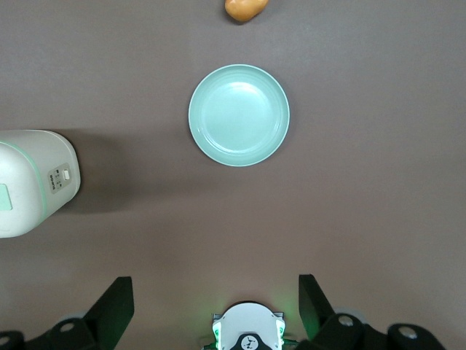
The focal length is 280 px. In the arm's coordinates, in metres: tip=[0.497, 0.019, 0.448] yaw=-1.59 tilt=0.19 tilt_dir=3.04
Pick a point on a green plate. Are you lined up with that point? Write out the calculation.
Green plate: pixel (238, 106)
Going straight down, the gripper lands at: (235, 133)
Gap right in the image ≈ 0.009 m
Gap up in the image ≈ 0.055 m
Image right, in the arm's axes = (cos(yaw), sin(yaw)) = (cos(-1.59), sin(-1.59)) = (-0.019, -1.000)
Image up, in the arm's axes = (-sin(yaw), cos(yaw)) = (1.000, -0.019)
Move = gap right × image right + gap up × image up = 0.009 × (-0.019, -1.000) + 0.055 × (1.000, -0.019) = (0.055, -0.010) m
New position = tip + move = (0.497, 0.019) + (0.055, -0.010) = (0.552, 0.009) m
Length of the move = √(0.055² + (-0.010)²) = 0.056 m
Lined up (within 0.02 m)? 0.056 ≥ 0.02, so no
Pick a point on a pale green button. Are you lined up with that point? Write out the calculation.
Pale green button: pixel (5, 203)
Going straight down, the gripper lands at: (235, 133)
Gap right in the image ≈ -0.355 m
Gap up in the image ≈ -0.069 m
Image right, in the arm's axes = (cos(yaw), sin(yaw)) = (cos(-1.59), sin(-1.59)) = (-0.019, -1.000)
Image up, in the arm's axes = (-sin(yaw), cos(yaw)) = (1.000, -0.019)
Move = gap right × image right + gap up × image up = -0.355 × (-0.019, -1.000) + (-0.069) × (1.000, -0.019) = (-0.062, 0.356) m
New position = tip + move = (0.497, 0.019) + (-0.062, 0.356) = (0.435, 0.375) m
Length of the move = √((-0.062)² + 0.356²) = 0.361 m
Lined up (within 0.02 m)? 0.361 ≥ 0.02, so no
